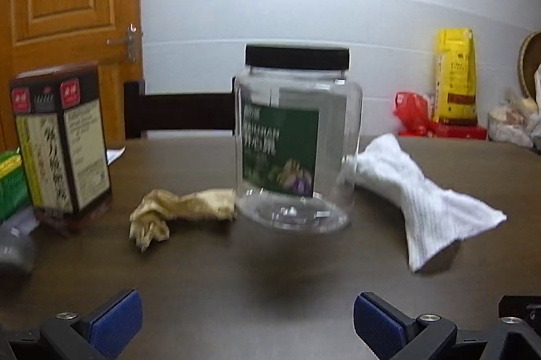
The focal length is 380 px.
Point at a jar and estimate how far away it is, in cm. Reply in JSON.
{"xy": [300, 109], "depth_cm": 28.7}
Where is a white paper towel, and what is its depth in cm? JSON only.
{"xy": [439, 216], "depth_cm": 29.2}
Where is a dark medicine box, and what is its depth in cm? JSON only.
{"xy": [55, 102], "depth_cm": 27.8}
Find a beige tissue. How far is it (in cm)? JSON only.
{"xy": [161, 205], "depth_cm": 33.2}
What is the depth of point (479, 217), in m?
0.34
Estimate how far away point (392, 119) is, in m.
1.95
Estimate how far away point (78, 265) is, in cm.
28.3
